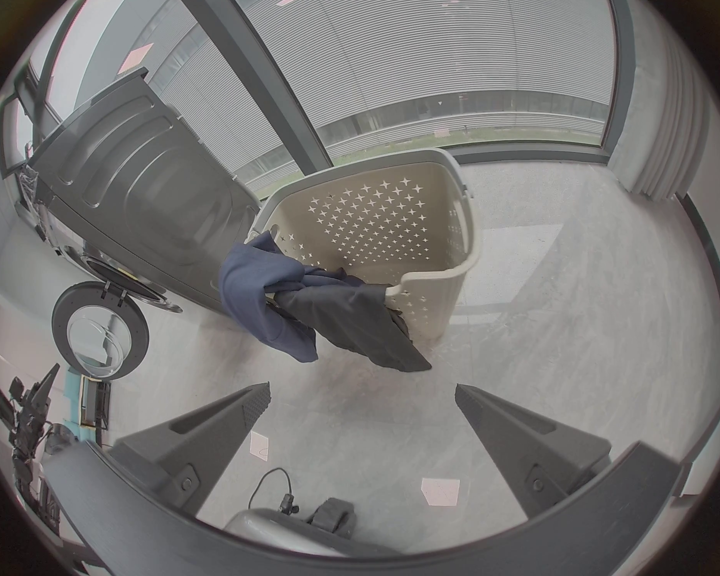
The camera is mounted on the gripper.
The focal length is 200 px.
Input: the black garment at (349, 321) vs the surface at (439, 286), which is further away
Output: The black garment at (349, 321)
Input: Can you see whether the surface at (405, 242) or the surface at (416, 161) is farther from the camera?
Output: The surface at (405, 242)
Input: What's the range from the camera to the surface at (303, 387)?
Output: 54.3 cm
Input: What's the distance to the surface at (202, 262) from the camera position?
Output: 42.2 cm
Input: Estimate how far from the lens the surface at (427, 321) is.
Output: 34.1 cm
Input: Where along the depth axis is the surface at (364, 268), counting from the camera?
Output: 65.2 cm
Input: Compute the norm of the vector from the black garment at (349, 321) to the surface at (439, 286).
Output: 12.3 cm
